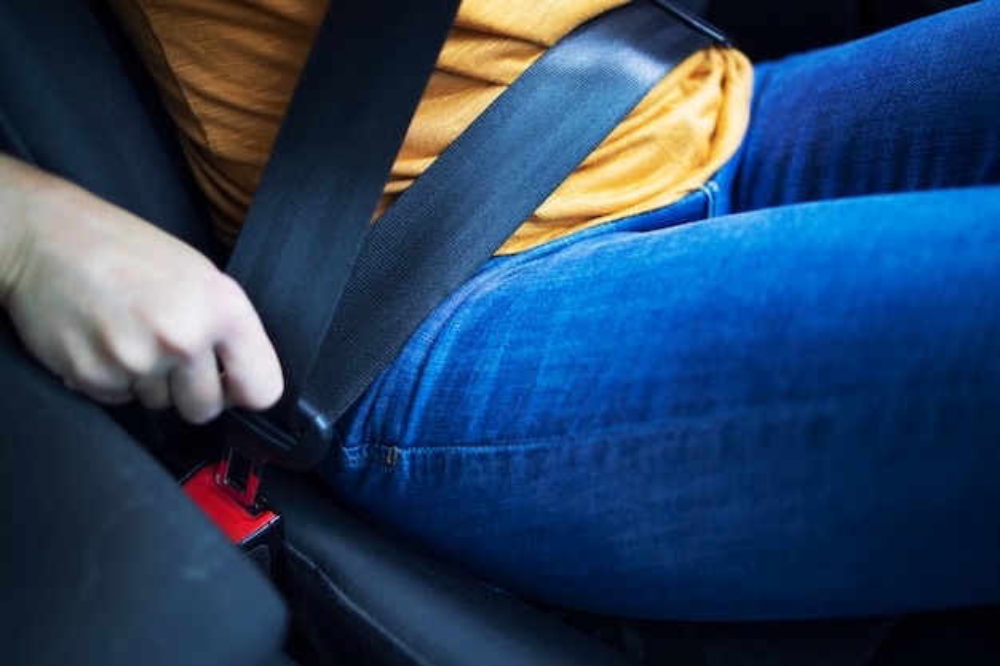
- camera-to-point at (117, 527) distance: 18.4 inches.
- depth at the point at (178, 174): 24.3 inches.
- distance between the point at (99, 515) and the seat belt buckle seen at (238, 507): 4.9 inches.
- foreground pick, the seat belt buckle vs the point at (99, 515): The point at (99, 515).
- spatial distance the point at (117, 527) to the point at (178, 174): 7.9 inches.
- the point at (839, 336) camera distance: 19.2 inches.
